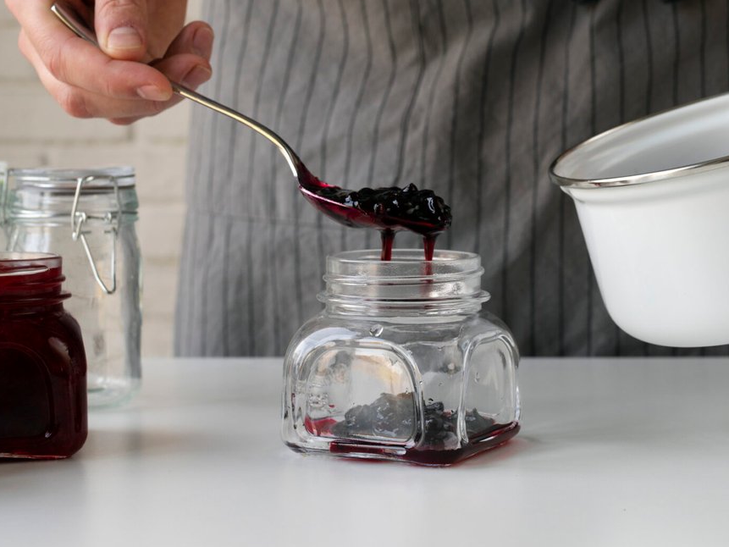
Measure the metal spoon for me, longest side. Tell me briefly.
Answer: 206mm, roughly.
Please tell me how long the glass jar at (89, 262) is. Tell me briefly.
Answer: 118mm or so.
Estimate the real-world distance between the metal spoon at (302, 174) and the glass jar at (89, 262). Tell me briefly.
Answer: ~120mm
